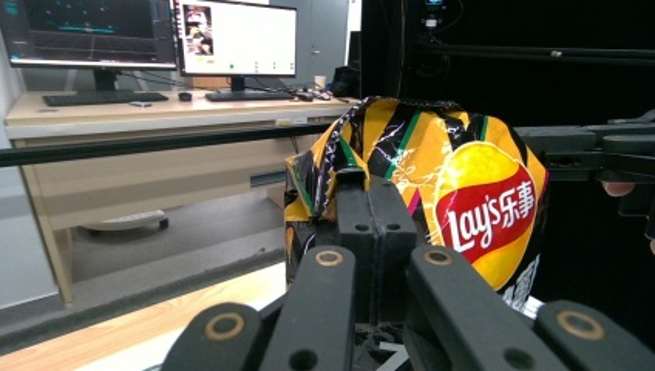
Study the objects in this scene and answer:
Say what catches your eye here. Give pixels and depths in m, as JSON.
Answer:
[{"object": "crisp bag", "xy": [465, 186], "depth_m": 0.113}]

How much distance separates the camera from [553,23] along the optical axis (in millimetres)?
1031

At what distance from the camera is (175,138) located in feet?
3.445

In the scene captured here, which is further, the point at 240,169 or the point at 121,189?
the point at 240,169

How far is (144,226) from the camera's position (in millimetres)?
1840

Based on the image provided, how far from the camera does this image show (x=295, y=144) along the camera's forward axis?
157.2 cm

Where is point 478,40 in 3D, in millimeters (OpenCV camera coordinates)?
(561, -541, 1246)

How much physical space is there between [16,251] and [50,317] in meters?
0.285

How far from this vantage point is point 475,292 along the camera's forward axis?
6.0 centimetres

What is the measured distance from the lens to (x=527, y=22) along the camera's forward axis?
42.92 inches

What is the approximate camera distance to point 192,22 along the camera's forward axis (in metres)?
1.532

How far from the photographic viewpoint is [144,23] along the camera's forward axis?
1.467m

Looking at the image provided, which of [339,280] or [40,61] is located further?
[40,61]

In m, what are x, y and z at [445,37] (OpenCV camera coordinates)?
(0.480, -0.604, 1.362)

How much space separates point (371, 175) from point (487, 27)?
1.351 meters

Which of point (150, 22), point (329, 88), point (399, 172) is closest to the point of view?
point (399, 172)

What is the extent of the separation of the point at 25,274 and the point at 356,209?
1568mm

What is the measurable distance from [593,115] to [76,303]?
1.941 m
